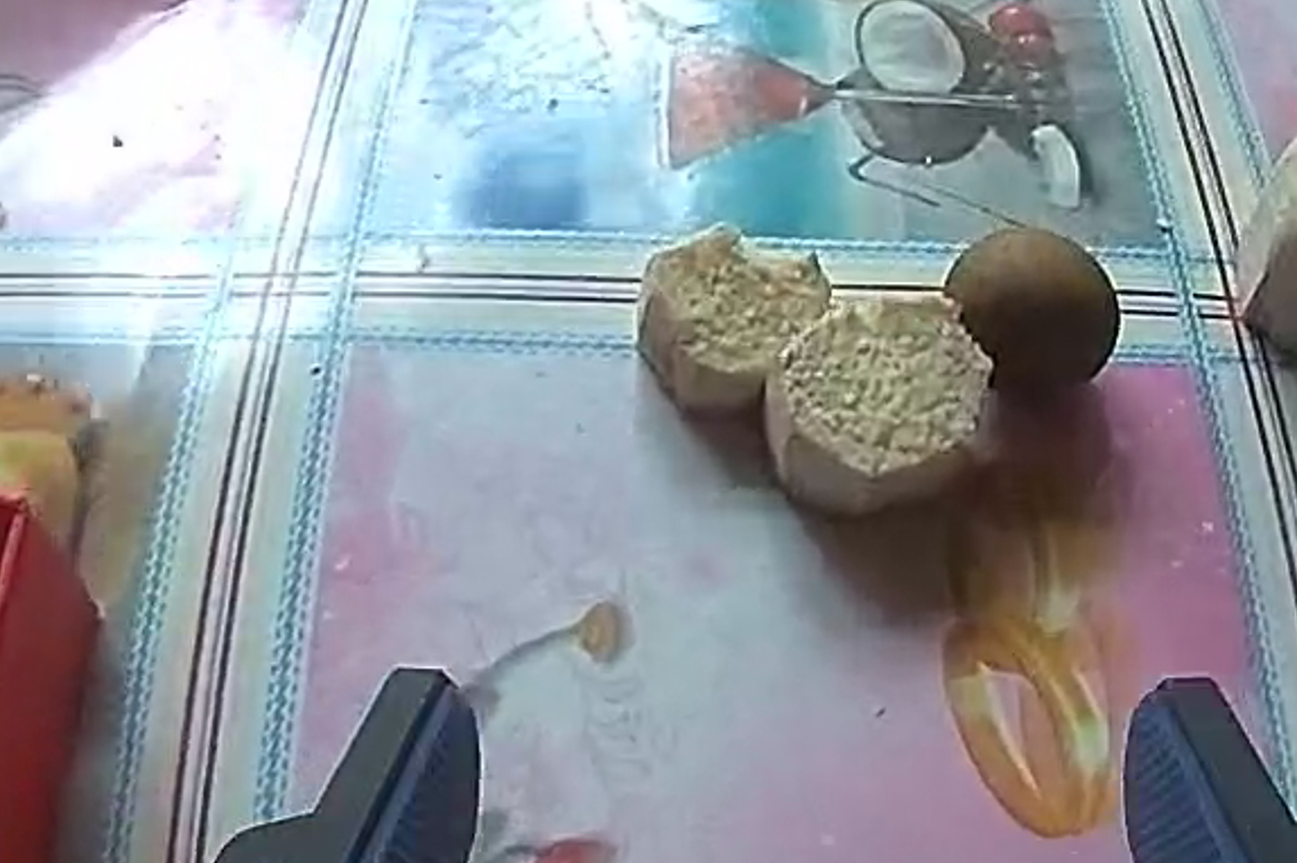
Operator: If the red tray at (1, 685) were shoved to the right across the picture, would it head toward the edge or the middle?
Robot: The middle
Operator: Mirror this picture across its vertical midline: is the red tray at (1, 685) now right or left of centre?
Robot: Right
